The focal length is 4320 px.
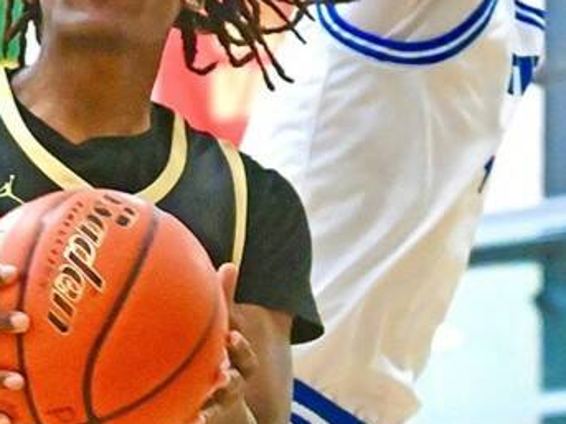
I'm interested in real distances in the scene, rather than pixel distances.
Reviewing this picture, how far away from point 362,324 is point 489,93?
49cm

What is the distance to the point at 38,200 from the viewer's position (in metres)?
5.13

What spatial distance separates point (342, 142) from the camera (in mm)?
7195

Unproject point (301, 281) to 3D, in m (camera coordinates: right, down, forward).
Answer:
(0.02, 0.09, 5.89)

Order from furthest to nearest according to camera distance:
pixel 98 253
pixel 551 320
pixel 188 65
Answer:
pixel 551 320
pixel 188 65
pixel 98 253

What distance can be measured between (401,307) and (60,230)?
223cm

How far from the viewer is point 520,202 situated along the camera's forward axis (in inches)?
632

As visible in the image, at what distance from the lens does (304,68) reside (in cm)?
739

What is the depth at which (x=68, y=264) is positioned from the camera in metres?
4.98

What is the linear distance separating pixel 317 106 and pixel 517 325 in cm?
799

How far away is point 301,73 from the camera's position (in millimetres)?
7397

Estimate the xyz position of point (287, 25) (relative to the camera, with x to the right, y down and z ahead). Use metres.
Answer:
(0.01, -0.28, 6.47)

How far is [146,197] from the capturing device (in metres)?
5.56

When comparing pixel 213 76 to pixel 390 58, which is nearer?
pixel 390 58

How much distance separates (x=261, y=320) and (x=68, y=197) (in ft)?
2.43

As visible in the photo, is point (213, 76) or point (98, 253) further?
point (213, 76)

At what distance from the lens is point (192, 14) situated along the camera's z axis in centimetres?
611

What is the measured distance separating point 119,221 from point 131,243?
41mm

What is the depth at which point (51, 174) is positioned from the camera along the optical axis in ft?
18.0

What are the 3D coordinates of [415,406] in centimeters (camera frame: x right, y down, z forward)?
(23, 33, 740)

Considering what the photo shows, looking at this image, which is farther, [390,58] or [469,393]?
[469,393]

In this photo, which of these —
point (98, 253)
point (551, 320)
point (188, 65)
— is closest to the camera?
point (98, 253)

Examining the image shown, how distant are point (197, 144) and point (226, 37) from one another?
1.27ft
